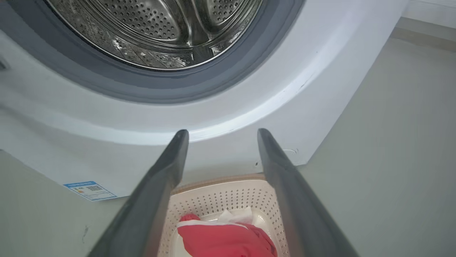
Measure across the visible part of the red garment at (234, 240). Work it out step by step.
True size: about 18.5 cm
Endpoints: (183, 240), (270, 240)
Size in pixels = 270 - 183 = 87 px
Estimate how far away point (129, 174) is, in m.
0.383
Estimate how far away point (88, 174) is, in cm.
35.8
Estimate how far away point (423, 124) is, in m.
0.637
